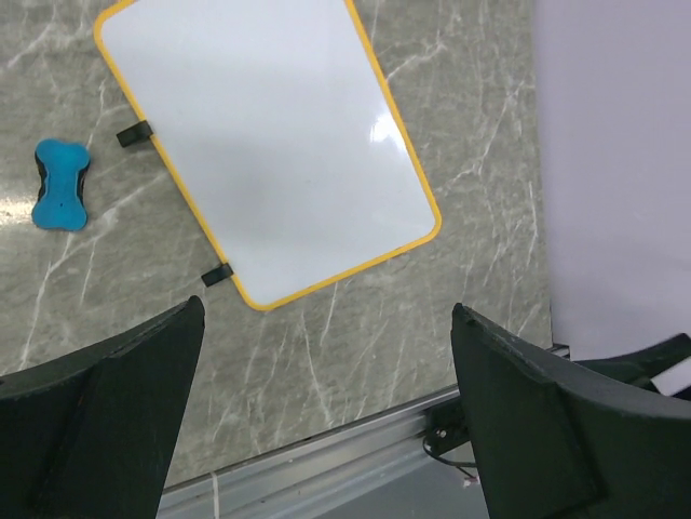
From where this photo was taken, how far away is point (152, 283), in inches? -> 15.8
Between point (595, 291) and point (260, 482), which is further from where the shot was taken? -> point (595, 291)
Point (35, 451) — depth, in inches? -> 2.7
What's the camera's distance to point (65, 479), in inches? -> 3.0
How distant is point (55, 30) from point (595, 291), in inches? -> 33.6
